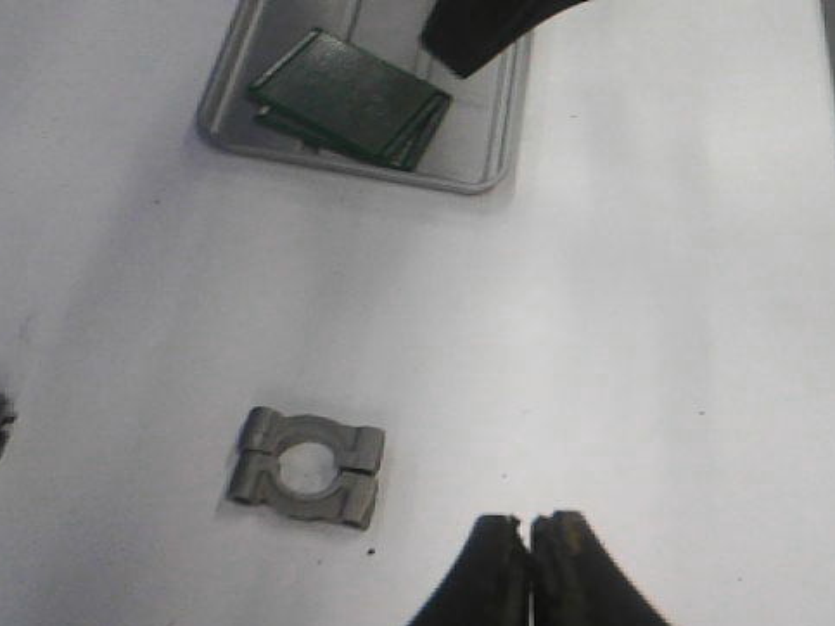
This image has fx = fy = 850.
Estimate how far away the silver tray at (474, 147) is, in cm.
41.9
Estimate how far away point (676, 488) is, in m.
0.350
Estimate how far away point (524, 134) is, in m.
0.436
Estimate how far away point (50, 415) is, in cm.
32.8
